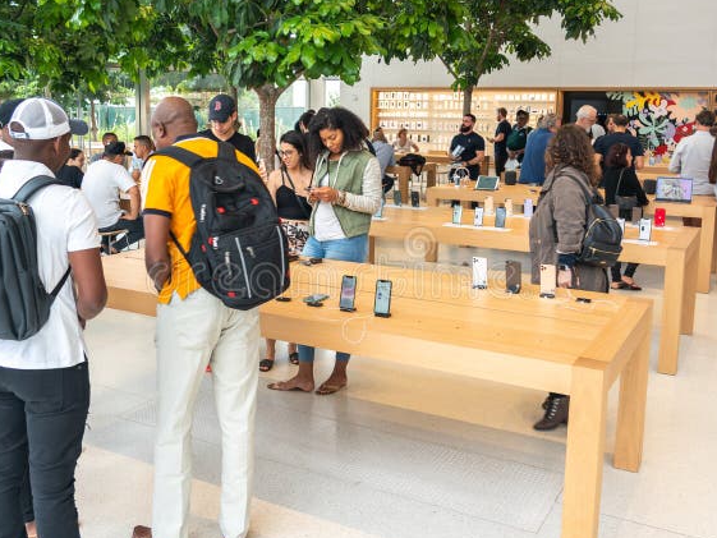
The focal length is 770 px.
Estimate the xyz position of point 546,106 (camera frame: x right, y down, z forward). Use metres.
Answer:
(3.59, -3.11, 14.71)

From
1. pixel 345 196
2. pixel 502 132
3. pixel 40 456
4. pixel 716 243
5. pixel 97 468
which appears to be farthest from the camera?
pixel 502 132

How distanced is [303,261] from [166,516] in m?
1.66

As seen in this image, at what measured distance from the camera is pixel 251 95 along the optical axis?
16.4 metres

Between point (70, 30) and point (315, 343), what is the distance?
4.80m

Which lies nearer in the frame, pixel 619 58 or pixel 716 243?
pixel 716 243

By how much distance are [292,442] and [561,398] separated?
51.0 inches

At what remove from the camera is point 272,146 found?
570cm

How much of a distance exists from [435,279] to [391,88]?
1331 centimetres

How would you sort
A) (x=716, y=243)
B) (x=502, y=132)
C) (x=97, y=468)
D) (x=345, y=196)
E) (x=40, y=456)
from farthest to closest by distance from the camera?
(x=502, y=132) → (x=716, y=243) → (x=345, y=196) → (x=97, y=468) → (x=40, y=456)

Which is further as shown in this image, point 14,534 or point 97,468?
point 97,468

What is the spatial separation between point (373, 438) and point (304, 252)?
1.15 m

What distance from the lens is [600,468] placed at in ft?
7.82

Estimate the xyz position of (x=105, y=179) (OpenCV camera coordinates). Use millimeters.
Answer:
(-1864, -659, 5583)

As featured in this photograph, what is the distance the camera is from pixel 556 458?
336 cm

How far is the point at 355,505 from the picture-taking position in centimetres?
291

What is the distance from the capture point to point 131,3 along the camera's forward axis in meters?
4.80

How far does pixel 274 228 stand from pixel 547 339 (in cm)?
103

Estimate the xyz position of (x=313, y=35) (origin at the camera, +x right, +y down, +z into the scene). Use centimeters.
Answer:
(-24, -128, 416)

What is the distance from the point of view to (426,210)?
6.45 m

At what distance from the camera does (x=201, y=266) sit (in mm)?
2206

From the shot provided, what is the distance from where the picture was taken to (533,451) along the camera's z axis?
343cm

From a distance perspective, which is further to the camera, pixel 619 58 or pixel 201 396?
pixel 619 58
